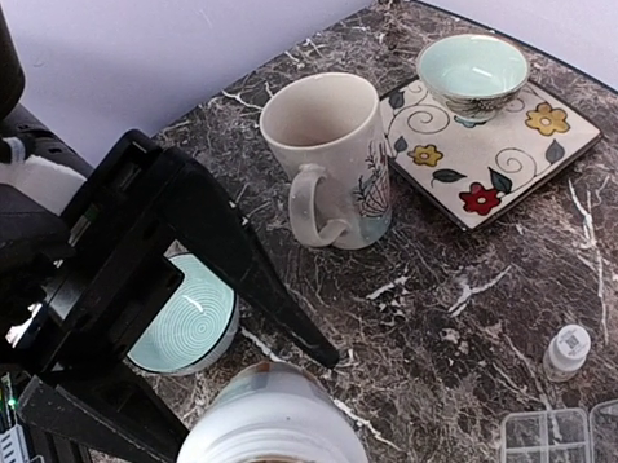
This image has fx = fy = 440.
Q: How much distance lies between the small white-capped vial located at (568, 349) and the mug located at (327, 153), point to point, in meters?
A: The actual distance between the small white-capped vial located at (568, 349) and the mug located at (327, 153) is close to 0.212 m.
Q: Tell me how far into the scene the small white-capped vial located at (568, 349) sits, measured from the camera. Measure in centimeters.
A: The small white-capped vial located at (568, 349) lies at roughly 24.5 cm from the camera.
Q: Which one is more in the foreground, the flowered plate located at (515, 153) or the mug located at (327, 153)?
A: Between the mug located at (327, 153) and the flowered plate located at (515, 153), the nearer to the camera turns out to be the mug.
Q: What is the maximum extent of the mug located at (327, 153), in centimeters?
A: Measured end to end, the mug located at (327, 153) is approximately 15.4 cm.
